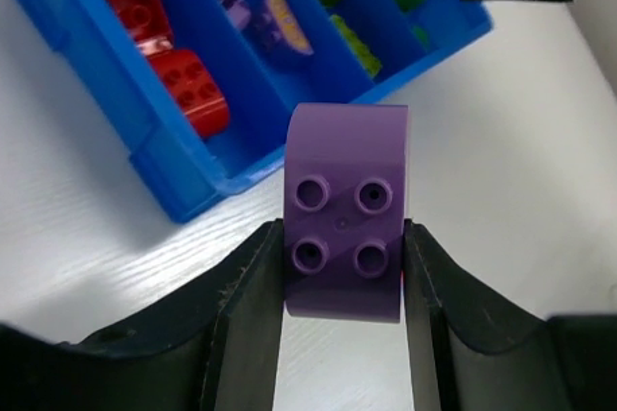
approx. length of the purple brick at 345,155 (centimetres) ... 6
the purple brick at 345,155 observed depth (centimetres) ... 14
the purple brick at 345,155 physical width (centimetres) ... 3
